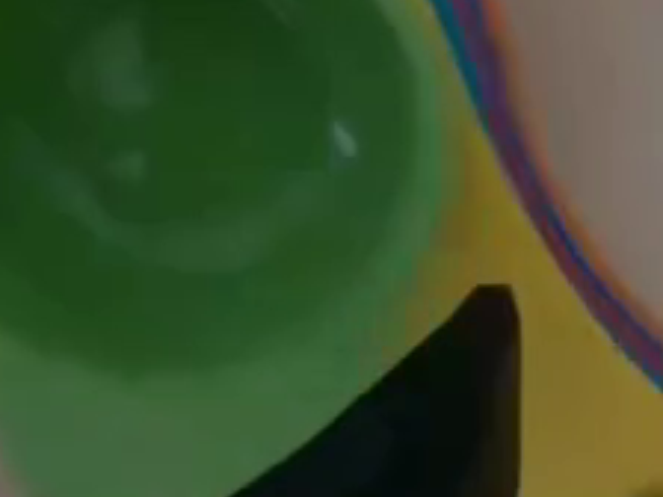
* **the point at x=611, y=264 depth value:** 7.5 inches.
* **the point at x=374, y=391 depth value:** 3.1 inches.
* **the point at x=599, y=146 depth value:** 7.1 inches.
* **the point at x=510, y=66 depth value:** 6.9 inches.
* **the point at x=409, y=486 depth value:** 2.5 inches.
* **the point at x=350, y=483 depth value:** 2.5 inches.
